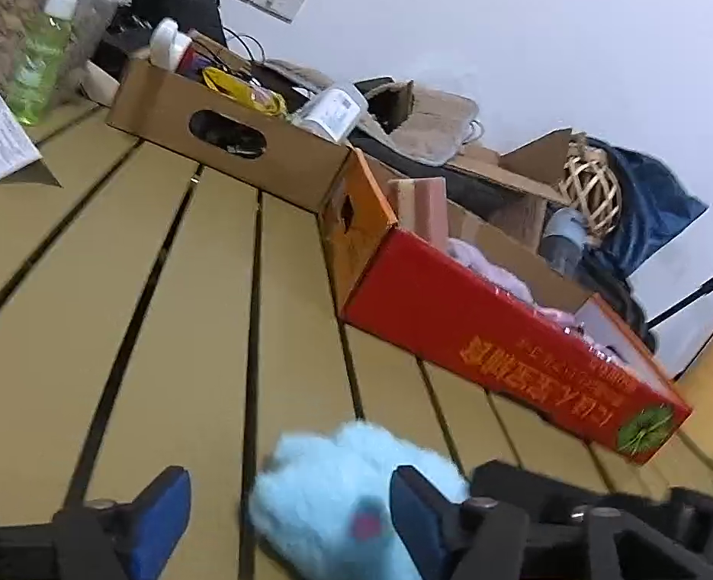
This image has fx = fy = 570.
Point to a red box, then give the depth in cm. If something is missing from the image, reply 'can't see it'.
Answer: (516, 356), 39cm
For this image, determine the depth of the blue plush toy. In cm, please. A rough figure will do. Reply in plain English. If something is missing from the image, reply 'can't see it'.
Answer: 17cm or so.
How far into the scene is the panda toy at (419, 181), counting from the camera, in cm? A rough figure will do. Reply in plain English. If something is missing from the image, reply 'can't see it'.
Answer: can't see it
